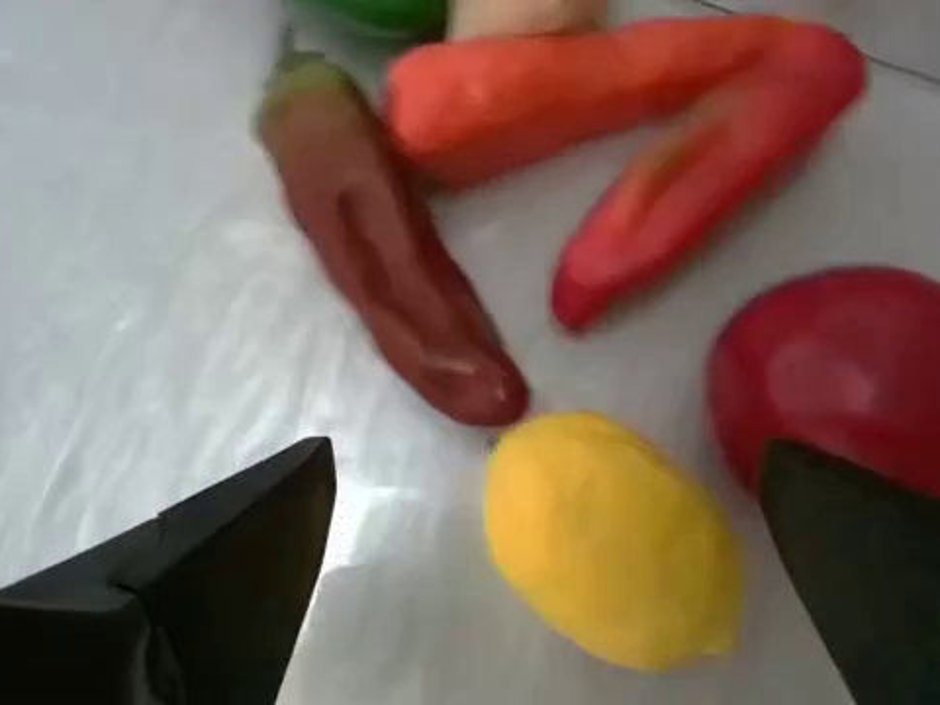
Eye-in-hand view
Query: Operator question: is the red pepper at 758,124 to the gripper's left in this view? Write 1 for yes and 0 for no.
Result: 0
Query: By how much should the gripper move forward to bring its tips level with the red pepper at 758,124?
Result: Around 9.8 centimetres.
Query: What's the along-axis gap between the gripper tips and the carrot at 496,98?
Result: Around 10.5 centimetres.
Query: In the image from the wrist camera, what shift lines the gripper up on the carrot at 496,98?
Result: Left 0.8 centimetres, then up 6.4 centimetres.
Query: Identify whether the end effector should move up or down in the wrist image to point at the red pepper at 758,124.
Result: Up.
